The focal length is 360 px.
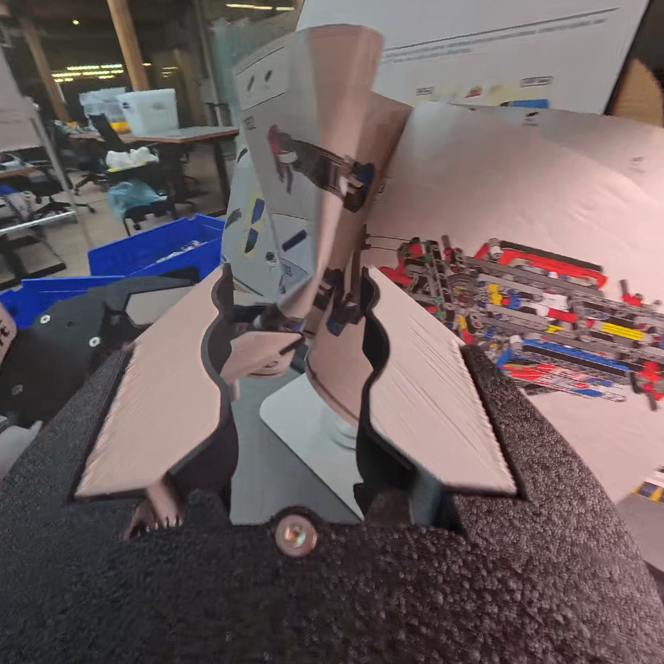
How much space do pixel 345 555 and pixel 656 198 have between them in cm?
22.8

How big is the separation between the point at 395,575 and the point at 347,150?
144 mm

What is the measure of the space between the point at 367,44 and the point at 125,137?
16.330 feet

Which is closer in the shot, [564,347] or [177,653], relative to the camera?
[177,653]

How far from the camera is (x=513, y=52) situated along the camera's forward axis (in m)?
0.222

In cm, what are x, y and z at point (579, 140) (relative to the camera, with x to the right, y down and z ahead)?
(12.8, -10.2, 19.5)

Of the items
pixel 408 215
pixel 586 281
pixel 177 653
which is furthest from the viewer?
pixel 408 215

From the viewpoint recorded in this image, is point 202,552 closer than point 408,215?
Yes

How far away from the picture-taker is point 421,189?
0.769ft

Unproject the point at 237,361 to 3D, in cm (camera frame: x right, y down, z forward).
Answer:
(-4.9, 1.4, 18.1)

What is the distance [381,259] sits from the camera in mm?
258

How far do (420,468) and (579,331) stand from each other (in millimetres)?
187

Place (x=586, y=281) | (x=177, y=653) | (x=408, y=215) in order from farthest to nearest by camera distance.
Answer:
(x=408, y=215)
(x=586, y=281)
(x=177, y=653)

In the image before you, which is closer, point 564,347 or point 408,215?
point 564,347

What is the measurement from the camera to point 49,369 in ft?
0.593

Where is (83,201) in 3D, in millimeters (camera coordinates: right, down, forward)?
(-3304, -1741, 4345)

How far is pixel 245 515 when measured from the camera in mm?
366

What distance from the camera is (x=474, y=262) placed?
22.4 cm

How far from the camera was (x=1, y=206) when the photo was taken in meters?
3.191

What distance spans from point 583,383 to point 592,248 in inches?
2.88

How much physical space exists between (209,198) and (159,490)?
4543 mm

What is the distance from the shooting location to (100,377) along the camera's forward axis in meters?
0.080

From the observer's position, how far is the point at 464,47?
0.239m
